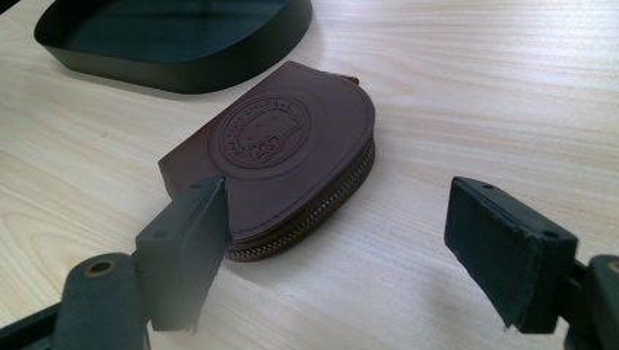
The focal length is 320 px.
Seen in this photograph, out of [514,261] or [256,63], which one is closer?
[514,261]

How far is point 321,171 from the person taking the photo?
139 millimetres

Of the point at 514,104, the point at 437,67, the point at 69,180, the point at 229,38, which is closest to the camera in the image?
the point at 514,104

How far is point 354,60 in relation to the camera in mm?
213

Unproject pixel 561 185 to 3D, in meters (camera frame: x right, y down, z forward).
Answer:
(0.110, 0.005, 0.137)

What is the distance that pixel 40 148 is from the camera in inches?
9.81

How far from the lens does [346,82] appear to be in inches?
6.53

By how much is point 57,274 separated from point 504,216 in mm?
218

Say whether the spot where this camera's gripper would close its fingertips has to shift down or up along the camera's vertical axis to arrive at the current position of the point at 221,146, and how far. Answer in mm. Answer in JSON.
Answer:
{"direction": "up", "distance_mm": 21}

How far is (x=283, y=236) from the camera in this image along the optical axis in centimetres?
13.7

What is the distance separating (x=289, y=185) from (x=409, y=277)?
64mm

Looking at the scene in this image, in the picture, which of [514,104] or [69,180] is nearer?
[514,104]

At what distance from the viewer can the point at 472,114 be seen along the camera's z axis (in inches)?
6.61

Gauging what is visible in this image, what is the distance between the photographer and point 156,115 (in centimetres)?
23.4

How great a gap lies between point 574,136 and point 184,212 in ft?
0.56

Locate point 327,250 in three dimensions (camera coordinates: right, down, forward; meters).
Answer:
(0.009, 0.035, 0.147)

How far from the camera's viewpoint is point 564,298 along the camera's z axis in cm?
6.5

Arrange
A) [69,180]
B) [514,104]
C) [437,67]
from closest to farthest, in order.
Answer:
[514,104] < [437,67] < [69,180]

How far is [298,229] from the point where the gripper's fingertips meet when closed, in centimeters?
3.5

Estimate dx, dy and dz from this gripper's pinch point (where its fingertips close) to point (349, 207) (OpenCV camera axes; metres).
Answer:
(0.011, 0.010, 0.044)

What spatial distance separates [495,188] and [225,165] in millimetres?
114

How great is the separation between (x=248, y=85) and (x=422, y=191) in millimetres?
142

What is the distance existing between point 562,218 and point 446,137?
61 mm

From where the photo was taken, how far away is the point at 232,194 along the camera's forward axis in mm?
142

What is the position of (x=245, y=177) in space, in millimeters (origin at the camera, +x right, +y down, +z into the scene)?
(-29, 1, 146)

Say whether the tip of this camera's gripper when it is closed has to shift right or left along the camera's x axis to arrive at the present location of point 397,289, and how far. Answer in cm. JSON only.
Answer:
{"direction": "right", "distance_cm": 2.8}

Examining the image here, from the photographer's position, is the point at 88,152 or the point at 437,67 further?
the point at 88,152
